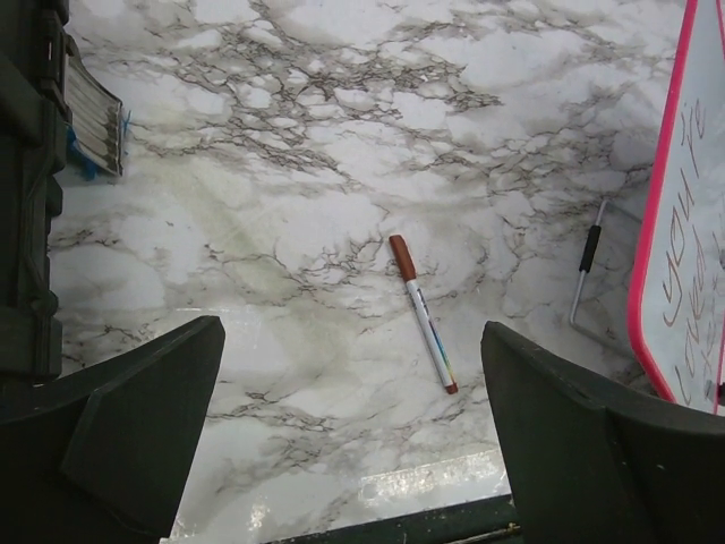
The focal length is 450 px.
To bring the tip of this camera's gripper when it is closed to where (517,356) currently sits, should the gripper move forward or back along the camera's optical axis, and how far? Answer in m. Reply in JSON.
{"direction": "back", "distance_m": 0.036}

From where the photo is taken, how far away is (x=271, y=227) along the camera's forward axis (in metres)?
0.368

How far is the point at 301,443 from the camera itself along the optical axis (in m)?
0.332

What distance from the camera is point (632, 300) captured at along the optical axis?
23.6 centimetres

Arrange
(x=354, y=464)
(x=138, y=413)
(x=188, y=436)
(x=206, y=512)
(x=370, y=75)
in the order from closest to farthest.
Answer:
(x=138, y=413) < (x=188, y=436) < (x=206, y=512) < (x=354, y=464) < (x=370, y=75)

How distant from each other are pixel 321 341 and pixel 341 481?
10.6 centimetres

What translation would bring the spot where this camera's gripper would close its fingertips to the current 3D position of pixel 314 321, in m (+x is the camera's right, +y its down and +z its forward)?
(-0.035, 0.017, 0.209)

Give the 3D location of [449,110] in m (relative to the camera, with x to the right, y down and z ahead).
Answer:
(0.085, -0.170, 0.450)

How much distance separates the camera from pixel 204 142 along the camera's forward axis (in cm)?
37.1

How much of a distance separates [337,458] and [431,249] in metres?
0.194

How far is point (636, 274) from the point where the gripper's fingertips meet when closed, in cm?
18.1

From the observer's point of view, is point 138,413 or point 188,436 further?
point 188,436

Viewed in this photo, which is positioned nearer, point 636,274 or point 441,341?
point 636,274

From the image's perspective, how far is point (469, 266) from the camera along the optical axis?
410 millimetres

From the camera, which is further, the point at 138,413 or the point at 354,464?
the point at 354,464

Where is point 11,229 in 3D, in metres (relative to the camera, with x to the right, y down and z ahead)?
(-0.171, -0.023, 0.213)

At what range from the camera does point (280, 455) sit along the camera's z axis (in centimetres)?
32.6

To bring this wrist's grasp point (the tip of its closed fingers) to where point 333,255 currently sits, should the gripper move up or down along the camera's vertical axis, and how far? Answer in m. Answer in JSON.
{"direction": "up", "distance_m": 0.037}

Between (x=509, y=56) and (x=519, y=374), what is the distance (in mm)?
485

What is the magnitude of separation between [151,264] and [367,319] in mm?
174

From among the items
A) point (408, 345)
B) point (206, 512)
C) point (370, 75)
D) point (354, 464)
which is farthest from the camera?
point (370, 75)

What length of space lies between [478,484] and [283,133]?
34.2cm

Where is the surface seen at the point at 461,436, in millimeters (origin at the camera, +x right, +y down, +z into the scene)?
(80, 132, 368)

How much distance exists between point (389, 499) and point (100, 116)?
358mm

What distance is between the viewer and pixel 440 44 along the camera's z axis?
0.469 meters

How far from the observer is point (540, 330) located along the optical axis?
0.414 metres

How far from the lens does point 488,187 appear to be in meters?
0.439
